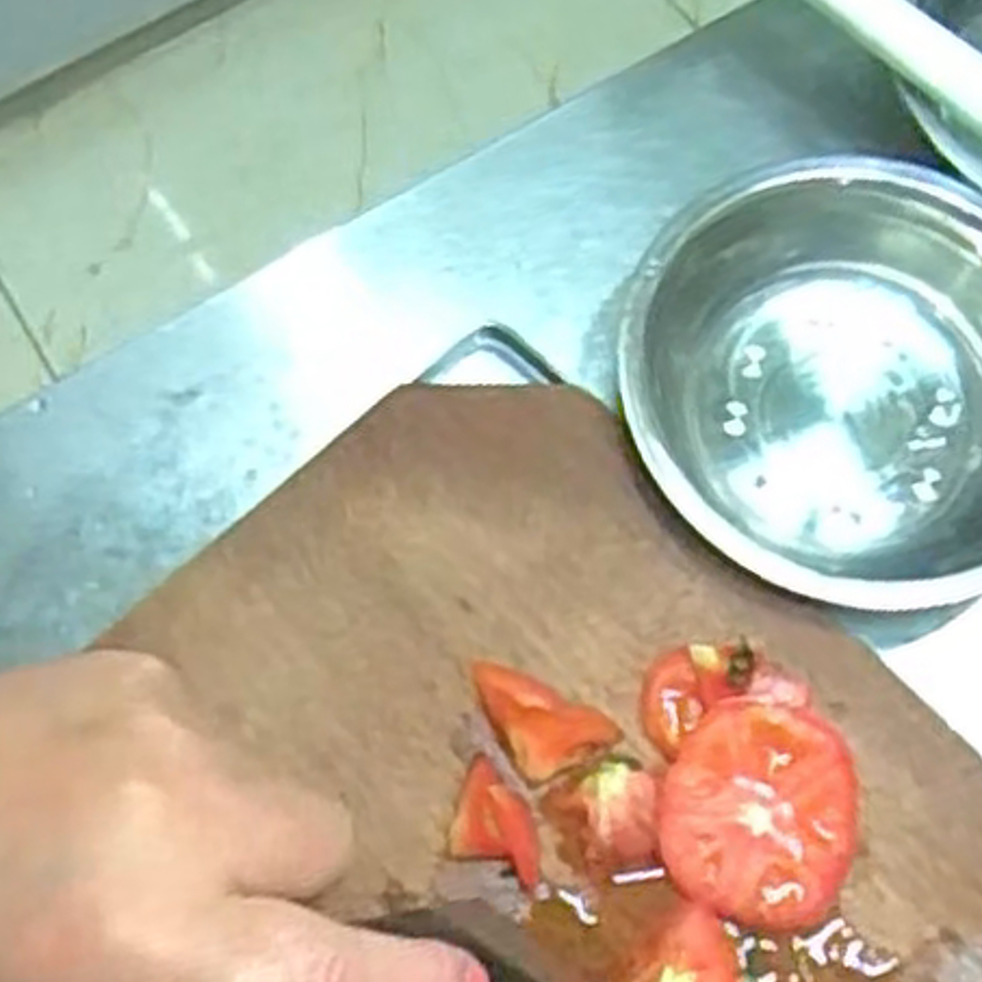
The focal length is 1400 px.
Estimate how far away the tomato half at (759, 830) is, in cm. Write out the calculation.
Edge pixels: (763, 698), (765, 934)
Physical size ≈ 7.5 cm
Size in the image = √((765 − 763)² + (934 − 698)²) = 236 px
Distance = focal length × physical size ÷ size in the image = 1400 × 7.5 ÷ 236 = 44.5 cm
